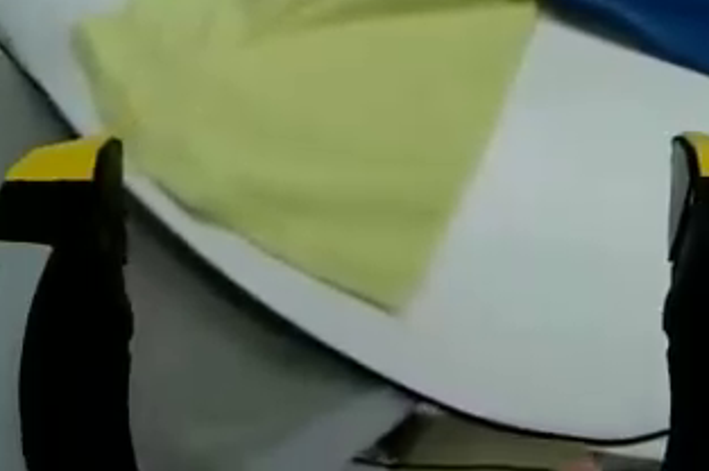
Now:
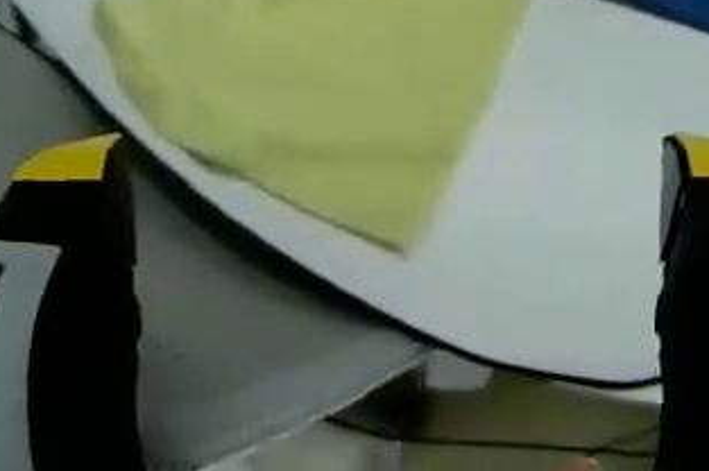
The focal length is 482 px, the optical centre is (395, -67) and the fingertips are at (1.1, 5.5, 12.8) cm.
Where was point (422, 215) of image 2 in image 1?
[414, 272]
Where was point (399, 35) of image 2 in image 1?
[391, 75]
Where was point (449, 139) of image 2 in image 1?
[443, 191]
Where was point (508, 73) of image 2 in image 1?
[505, 119]
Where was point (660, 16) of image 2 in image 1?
[666, 60]
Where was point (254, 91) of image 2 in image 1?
[238, 133]
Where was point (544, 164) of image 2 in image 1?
[542, 217]
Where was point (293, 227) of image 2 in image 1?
[279, 282]
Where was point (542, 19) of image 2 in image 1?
[542, 60]
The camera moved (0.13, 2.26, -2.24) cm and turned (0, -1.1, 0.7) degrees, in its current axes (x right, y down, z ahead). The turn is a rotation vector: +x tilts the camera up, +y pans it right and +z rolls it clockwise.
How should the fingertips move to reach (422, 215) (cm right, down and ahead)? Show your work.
Same point in image 1: (414, 272)
Lens distortion: too large to triangulate
Depth by eye ≈ 21.3 cm
Right of the camera ≈ 1.4 cm
Down from the camera ≈ 14.3 cm
From the fingertips = (right, down, depth) - fingertips = (1.4, 14.3, 21.3) - (1.1, 5.5, 12.8) = (0.3, 8.8, 8.5) cm
Is that point where the fingertips would close? no
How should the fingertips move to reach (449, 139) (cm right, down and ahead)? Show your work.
Same point in image 1: (443, 191)
Lens distortion: too large to triangulate
Depth by eye ≈ 24.8 cm
Right of the camera ≈ 3.0 cm
Down from the camera ≈ 11.4 cm
From the fingertips = (right, down, depth) - fingertips = (3.0, 11.4, 24.8) - (1.1, 5.5, 12.8) = (1.9, 5.9, 12.0) cm
Is that point where the fingertips would close? no
